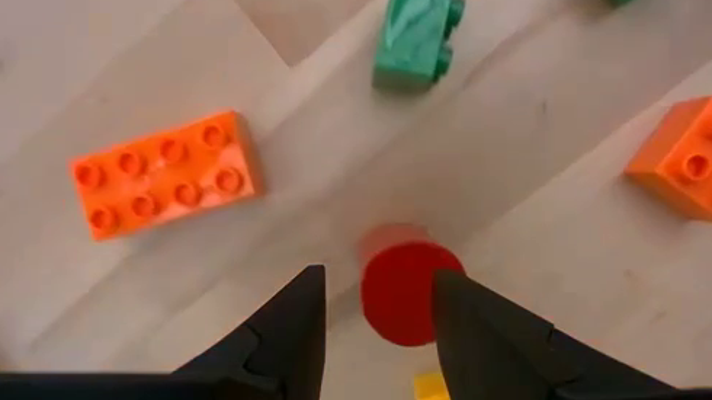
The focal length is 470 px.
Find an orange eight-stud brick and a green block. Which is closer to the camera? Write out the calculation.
Orange eight-stud brick: at (160, 173), depth ≈ 17.3 cm
Green block: at (417, 26), depth ≈ 14.9 cm
Comparison: 14.9 < 17.3
Closer to the camera: green block
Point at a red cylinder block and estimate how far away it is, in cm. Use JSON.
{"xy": [410, 293], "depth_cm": 12.4}
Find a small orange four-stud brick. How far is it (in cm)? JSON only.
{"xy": [708, 157], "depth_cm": 15.3}
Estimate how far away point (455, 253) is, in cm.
18.3
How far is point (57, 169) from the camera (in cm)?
19.3
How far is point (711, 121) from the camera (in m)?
0.152
